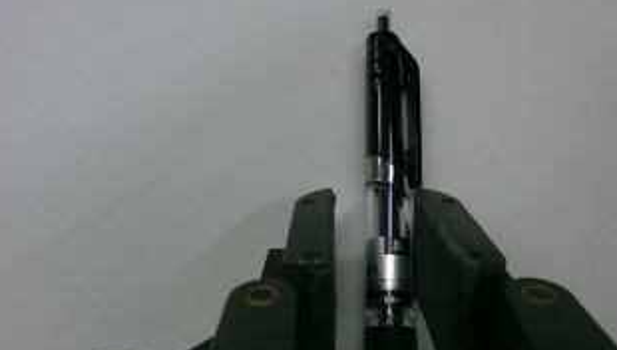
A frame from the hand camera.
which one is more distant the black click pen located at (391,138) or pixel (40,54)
pixel (40,54)

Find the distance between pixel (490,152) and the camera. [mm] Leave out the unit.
125

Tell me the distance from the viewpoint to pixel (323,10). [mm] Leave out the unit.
153

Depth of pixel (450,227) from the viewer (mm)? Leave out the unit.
77

